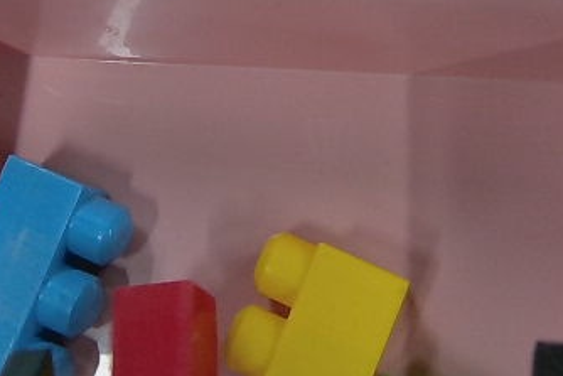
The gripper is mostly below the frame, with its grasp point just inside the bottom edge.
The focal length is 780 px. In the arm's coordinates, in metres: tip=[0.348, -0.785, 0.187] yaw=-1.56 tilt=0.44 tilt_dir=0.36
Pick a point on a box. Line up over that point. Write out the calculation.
Box: at (540, 147)
Going straight down, the gripper lands at: (327, 347)
Gap right in the picture ≈ 0.092 m
Gap up in the picture ≈ 0.078 m
Picture right, in the arm's axes = (cos(yaw), sin(yaw)) = (cos(-1.56), sin(-1.56)) = (0.011, -1.000)
Picture up, in the arm's axes = (-sin(yaw), cos(yaw)) = (1.000, 0.011)
Move = gap right * picture right + gap up * picture up = 0.092 * (0.011, -1.000) + 0.078 * (1.000, 0.011) = (0.079, -0.091) m
New position = tip + move = (0.348, -0.785) + (0.079, -0.091) = (0.427, -0.876) m
Distance to move = sqrt(0.079^2 + (-0.091)^2) = 0.121 m
Lined up before moving (within 0.02 m)? 0.121 >= 0.02, so no
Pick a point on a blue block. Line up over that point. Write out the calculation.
Blue block: at (16, 290)
Going straight down, the gripper lands at: (327, 347)
Gap right in the picture ≈ -0.125 m
Gap up in the picture ≈ 0.023 m
Picture right, in the arm's axes = (cos(yaw), sin(yaw)) = (cos(-1.56), sin(-1.56)) = (0.011, -1.000)
Picture up, in the arm's axes = (-sin(yaw), cos(yaw)) = (1.000, 0.011)
Move = gap right * picture right + gap up * picture up = -0.125 * (0.011, -1.000) + 0.023 * (1.000, 0.011) = (0.022, 0.125) m
New position = tip + move = (0.348, -0.785) + (0.022, 0.125) = (0.370, -0.660) m
Distance to move = sqrt(0.022^2 + 0.125^2) = 0.127 m
Lined up before moving (within 0.02 m)? 0.127 >= 0.02, so no
